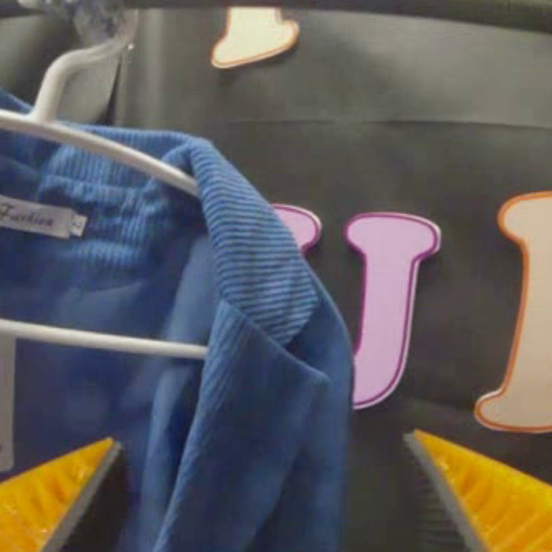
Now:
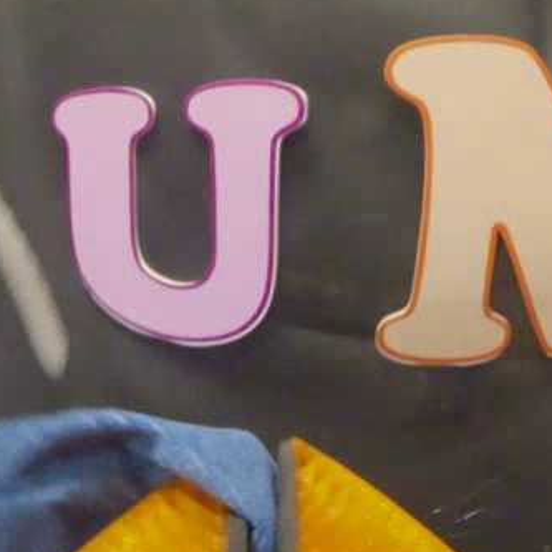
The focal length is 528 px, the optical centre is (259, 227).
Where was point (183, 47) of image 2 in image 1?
[343, 180]
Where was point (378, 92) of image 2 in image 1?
[493, 230]
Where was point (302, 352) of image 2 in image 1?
[419, 417]
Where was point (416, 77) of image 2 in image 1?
[521, 223]
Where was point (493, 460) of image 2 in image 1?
out of view
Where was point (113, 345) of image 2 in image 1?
hidden
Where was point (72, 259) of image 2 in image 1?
hidden
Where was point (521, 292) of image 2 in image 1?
out of view
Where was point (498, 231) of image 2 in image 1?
out of view
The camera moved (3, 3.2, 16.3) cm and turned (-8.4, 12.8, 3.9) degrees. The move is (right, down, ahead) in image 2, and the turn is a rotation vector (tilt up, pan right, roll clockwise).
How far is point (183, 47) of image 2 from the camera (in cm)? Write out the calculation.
In image 1: (343, 180)
Lens distortion: too large to triangulate
Depth by eye ≈ 48.8 cm
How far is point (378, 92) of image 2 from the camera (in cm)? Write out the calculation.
In image 1: (493, 230)
Lens distortion: too large to triangulate
Depth by eye ≈ 42.0 cm
